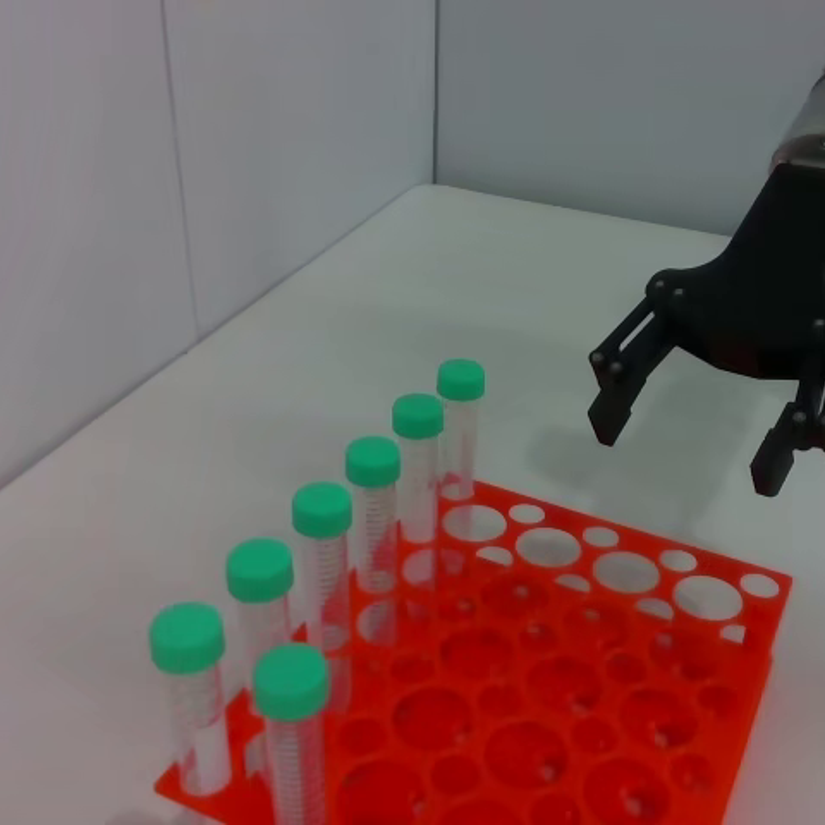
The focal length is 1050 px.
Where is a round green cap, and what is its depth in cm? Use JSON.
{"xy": [188, 631], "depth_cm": 29.9}
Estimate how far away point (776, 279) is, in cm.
46.1
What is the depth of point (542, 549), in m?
0.503
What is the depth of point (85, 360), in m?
0.586
